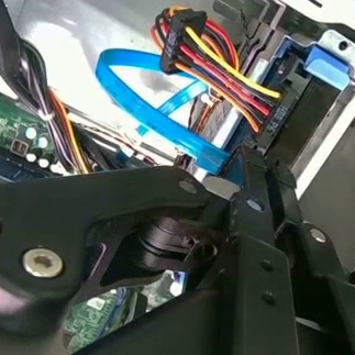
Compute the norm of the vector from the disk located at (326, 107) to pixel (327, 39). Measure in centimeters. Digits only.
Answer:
2.7
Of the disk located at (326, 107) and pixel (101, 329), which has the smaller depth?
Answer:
disk located at (326, 107)
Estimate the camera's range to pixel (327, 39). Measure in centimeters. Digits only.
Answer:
15.4
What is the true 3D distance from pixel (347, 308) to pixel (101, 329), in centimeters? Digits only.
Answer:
33.9
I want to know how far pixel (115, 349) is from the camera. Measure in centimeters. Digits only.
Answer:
6.9
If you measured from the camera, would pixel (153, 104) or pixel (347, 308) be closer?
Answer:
pixel (347, 308)
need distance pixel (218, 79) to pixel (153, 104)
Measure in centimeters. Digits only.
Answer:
16.8
